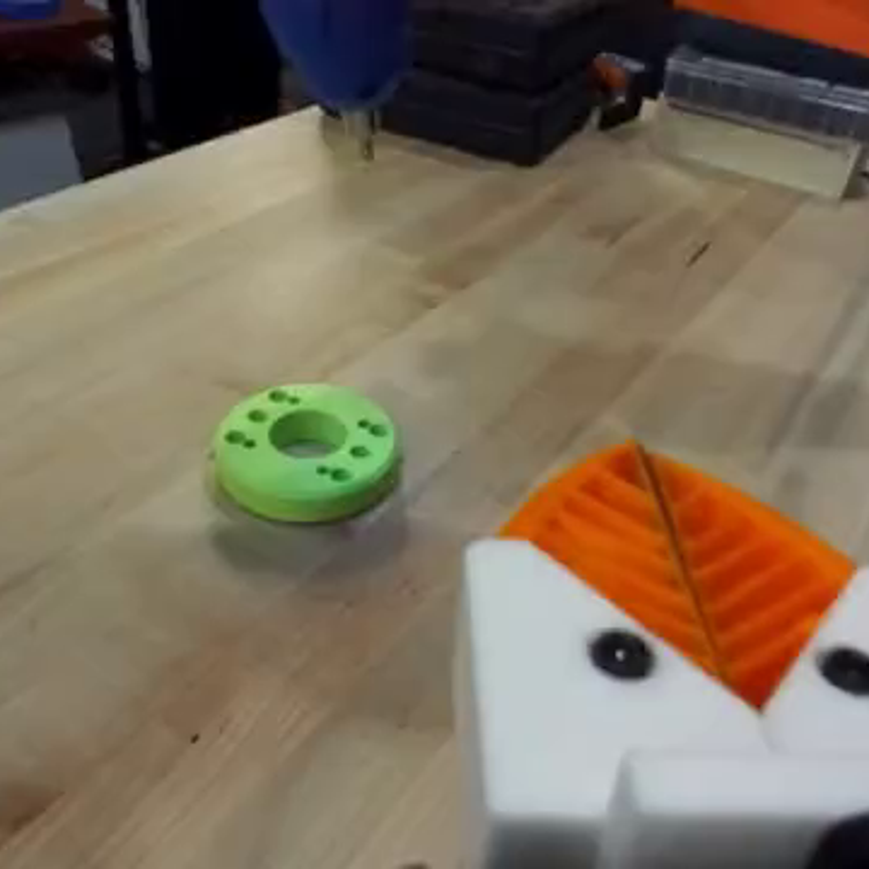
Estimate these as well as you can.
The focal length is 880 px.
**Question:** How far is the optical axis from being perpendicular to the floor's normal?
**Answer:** 37 deg

